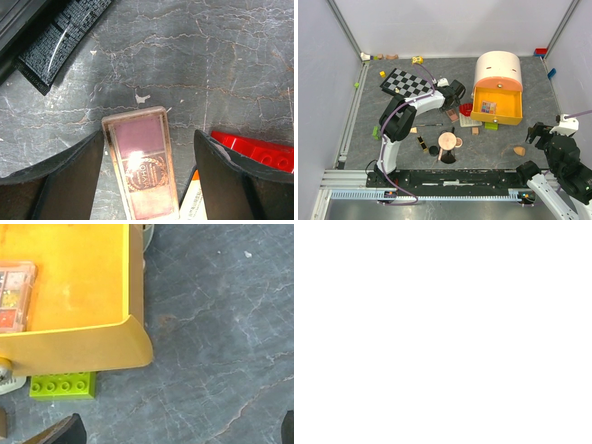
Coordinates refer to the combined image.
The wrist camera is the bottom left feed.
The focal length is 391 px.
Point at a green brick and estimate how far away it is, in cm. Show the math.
Position in the image: (63, 385)
Opposite edges: (29, 386), (95, 385)
Apparent span = √((95 - 29)² + (386 - 385)²) = 66 px
Physical span ≈ 6.9 cm
Distance from the camera = focal length · physical span / apparent span = 391 · 6.9 / 66 = 40.9 cm
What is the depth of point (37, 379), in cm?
40.5
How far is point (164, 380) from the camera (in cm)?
41.1
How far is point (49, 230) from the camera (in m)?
0.366
